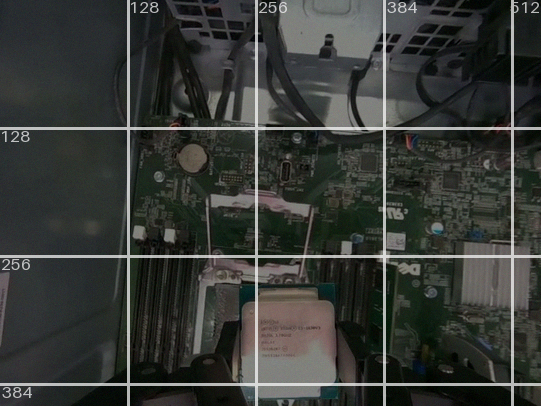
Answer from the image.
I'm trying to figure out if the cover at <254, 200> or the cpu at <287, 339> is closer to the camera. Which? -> Looks like the cpu.
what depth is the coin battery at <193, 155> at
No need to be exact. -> It's about 231 millimeters away.
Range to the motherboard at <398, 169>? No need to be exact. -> 234 millimeters from the camera.
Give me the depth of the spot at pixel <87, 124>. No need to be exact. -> Roughly 176 millimeters from the viewpoint.
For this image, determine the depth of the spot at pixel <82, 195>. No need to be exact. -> 178 millimeters or so.
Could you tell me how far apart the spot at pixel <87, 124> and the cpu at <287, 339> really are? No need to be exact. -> Roughly 150 millimeters in a straight line.
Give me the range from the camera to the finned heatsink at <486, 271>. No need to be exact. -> Its depth is about 218 millimeters.
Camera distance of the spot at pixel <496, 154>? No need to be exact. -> Roughly 233 millimeters.
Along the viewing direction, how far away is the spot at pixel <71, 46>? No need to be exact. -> About 156 millimeters from the camera.
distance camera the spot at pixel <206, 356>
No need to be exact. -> Estimated at 114 millimeters.
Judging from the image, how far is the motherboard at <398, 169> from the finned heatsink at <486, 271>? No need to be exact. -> Around 88 millimeters.
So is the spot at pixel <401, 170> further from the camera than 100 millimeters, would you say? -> Yes
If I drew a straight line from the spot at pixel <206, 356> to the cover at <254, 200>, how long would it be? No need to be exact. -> They're about 132 millimeters apart.
